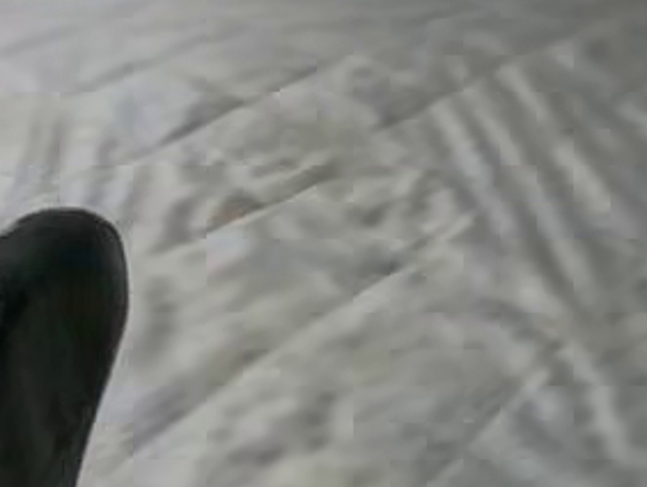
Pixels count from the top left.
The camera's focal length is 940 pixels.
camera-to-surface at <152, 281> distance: 46.5 cm
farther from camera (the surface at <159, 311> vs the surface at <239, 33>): the surface at <239, 33>
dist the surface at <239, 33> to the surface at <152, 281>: 32.3 cm
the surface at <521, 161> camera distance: 57.3 cm
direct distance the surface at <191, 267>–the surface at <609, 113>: 32.3 cm
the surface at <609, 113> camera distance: 63.2 cm
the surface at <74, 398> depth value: 9.1 cm
